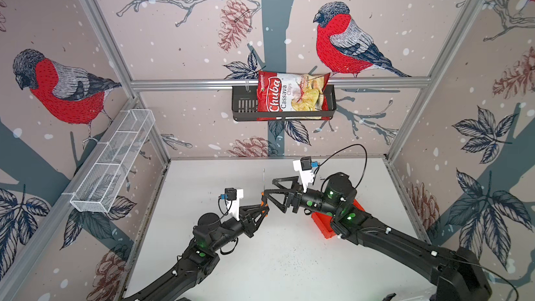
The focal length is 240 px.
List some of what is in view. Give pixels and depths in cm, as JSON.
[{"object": "red cassava chips bag", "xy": [286, 93], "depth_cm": 88.8}]
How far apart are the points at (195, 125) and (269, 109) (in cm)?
41.7
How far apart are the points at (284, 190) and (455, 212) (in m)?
0.677
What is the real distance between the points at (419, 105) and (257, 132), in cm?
71.9
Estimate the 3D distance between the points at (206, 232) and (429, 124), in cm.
98.5
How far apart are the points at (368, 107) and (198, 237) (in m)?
0.925
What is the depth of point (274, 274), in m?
0.859
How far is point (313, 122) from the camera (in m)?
1.131
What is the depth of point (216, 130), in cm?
114.6
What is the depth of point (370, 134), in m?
1.178
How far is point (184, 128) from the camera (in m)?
1.130
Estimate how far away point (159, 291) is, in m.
0.486
